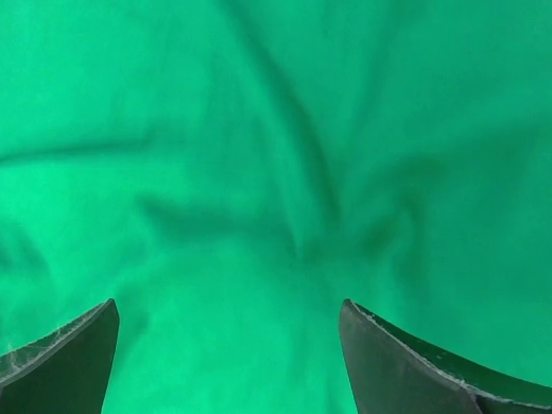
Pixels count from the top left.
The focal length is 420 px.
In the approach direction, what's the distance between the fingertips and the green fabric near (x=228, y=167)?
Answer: 0.091 m
